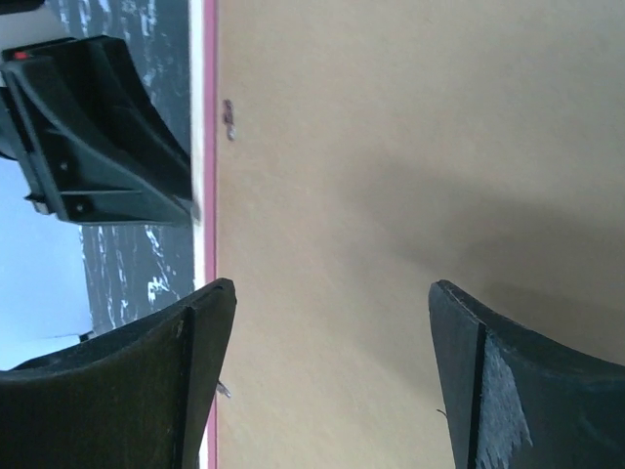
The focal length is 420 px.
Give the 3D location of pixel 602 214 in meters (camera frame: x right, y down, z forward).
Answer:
(0.091, -0.006, 0.124)

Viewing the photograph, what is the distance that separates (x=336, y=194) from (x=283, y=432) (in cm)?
18.7

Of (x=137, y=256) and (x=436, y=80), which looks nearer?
(x=436, y=80)

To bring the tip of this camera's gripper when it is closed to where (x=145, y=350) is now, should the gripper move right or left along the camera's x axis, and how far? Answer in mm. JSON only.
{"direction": "left", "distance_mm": 39}

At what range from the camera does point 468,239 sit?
0.16 m

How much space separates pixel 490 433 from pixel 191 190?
0.830 ft

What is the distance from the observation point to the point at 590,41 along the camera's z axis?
0.12m

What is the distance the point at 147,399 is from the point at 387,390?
0.15m

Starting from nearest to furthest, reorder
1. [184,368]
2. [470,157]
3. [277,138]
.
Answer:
[184,368]
[470,157]
[277,138]

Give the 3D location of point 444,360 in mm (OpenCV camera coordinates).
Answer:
(39, 37, 121)

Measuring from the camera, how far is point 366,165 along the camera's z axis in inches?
7.64

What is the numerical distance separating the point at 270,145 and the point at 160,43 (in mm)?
150

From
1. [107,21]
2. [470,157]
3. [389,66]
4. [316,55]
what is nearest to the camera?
[470,157]

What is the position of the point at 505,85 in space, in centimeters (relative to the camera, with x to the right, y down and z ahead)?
(6.6, -5.1, 14.0)

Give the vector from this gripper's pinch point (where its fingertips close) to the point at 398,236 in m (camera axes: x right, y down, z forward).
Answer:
(0.033, -0.018, 0.038)

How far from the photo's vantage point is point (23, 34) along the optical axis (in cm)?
25.0

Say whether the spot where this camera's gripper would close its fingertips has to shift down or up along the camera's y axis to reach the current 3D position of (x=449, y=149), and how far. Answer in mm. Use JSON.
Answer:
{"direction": "up", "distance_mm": 52}

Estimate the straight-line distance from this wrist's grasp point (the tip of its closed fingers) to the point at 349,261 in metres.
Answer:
0.07

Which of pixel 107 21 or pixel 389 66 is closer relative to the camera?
pixel 389 66

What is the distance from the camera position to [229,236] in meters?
0.30

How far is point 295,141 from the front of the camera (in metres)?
0.23

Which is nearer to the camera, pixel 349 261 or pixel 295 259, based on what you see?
pixel 349 261

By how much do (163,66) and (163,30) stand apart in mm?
25

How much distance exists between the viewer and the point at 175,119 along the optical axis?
332 millimetres

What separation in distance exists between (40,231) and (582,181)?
69.3cm

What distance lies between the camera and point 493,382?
81 millimetres

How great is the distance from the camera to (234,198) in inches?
11.29
